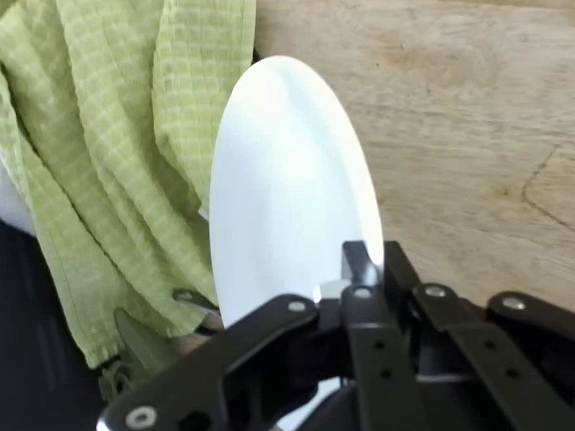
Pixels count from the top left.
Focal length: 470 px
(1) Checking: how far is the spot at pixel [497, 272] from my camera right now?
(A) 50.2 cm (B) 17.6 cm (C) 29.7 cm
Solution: C
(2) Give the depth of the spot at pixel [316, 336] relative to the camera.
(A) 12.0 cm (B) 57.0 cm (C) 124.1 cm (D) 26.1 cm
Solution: A
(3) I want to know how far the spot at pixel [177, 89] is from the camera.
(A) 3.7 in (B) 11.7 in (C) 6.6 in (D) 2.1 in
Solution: B
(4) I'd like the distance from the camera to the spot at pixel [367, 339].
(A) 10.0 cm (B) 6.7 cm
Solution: A
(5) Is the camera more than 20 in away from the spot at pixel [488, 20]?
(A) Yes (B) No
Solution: B
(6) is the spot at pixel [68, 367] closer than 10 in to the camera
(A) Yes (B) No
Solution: B
